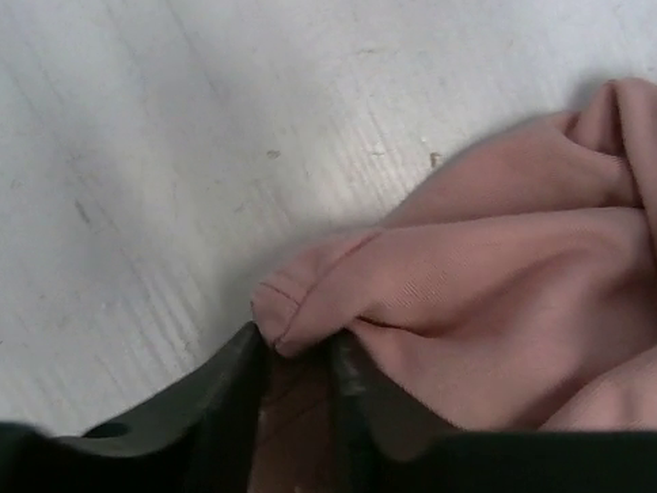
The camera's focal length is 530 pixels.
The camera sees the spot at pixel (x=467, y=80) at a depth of 13.8 cm.
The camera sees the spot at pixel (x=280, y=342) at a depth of 13.2 cm.
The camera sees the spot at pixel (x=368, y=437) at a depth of 7.1 cm.
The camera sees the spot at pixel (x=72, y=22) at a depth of 12.7 cm.
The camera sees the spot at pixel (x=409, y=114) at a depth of 13.8 cm.
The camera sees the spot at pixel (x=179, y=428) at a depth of 7.5 cm.
